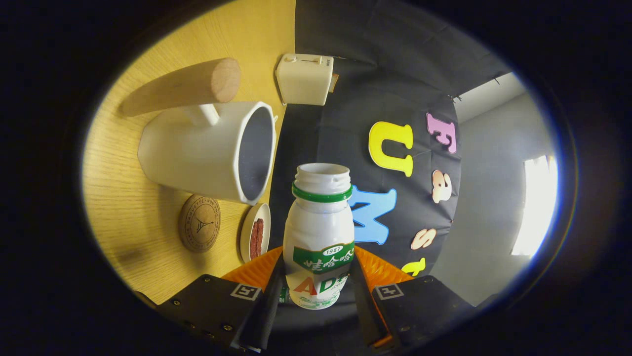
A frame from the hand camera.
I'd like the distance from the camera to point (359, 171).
The camera is 31.8 inches from point (359, 171).

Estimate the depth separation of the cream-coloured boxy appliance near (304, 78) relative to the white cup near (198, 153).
That's about 11.6 inches.

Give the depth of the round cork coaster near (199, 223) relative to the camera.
Somewhere near 6.0 inches.

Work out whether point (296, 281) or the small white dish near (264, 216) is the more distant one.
The small white dish near (264, 216), I'd say.

